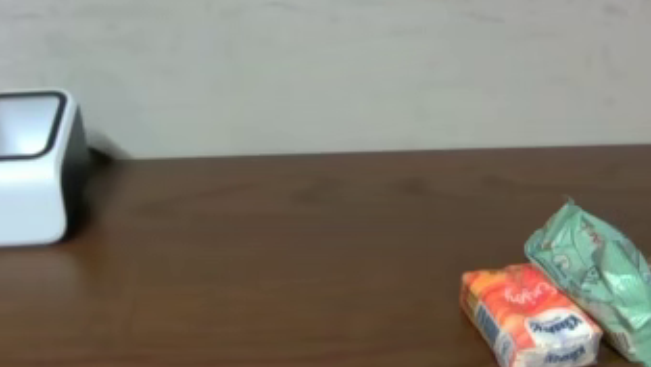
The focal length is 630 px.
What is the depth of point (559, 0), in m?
0.54
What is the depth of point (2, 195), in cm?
45.0
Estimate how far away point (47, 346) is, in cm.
37.8
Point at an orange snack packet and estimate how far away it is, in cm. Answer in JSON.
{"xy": [540, 333], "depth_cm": 34.0}
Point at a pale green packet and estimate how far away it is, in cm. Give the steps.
Position in the image: (578, 248)
Edge pixels: (587, 312), (643, 257)
Span in the image = √((643 − 587)² + (312 − 257)²) = 78 px
Actual span ≈ 4.5 cm
Depth = focal length × actual span ÷ span in the image = 630 × 4.5 ÷ 78 = 36.3 cm
